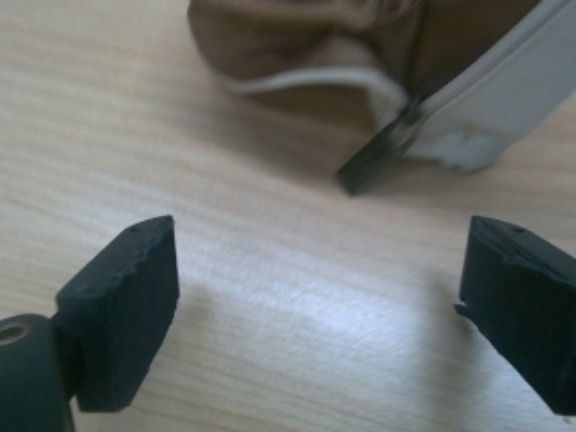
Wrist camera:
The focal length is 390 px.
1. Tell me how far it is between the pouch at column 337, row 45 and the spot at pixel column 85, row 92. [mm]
~107 millimetres
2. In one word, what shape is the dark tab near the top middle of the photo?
Rectangular
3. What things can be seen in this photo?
A brown and white zippered pouch, a light wood-grain surface and the dark fingers of a gripper are in view.
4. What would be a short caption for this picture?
Gripper approaching a brown and white pouch
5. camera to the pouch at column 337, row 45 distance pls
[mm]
~99 millimetres
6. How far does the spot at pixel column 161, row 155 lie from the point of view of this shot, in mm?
~137 millimetres
